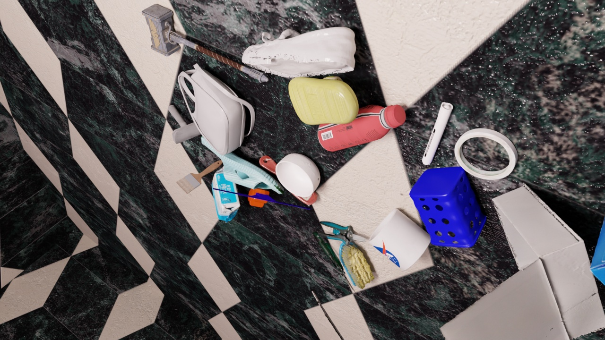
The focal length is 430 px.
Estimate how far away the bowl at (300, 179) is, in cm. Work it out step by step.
Edges: (281, 159), (315, 190)
True span across the line of sight ≈ 10.5 cm
Span in the image = sqrt((315 - 281)^2 + (190 - 159)^2) = 46 px
Depth = focal length * true span / span in the image = 430 * 10.5 / 46 = 98.2 cm
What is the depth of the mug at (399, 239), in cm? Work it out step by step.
Edges: (380, 223), (421, 256)
True span across the line of sight ≈ 10.9 cm
Span in the image = sqrt((421 - 380)^2 + (256 - 223)^2) = 53 px
Depth = focal length * true span / span in the image = 430 * 10.9 / 53 = 88.4 cm
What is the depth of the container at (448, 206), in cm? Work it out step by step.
Edges: (431, 168), (466, 247)
True span across the line of sight ≈ 15.1 cm
Span in the image = sqrt((466 - 431)^2 + (247 - 168)^2) = 86 px
Depth = focal length * true span / span in the image = 430 * 15.1 / 86 = 75.5 cm
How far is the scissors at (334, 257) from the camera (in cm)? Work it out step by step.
Edges: (315, 231), (356, 286)
True span across the line of sight ≈ 17.9 cm
Span in the image = sqrt((356 - 315)^2 + (286 - 231)^2) = 69 px
Depth = focal length * true span / span in the image = 430 * 17.9 / 69 = 111.6 cm
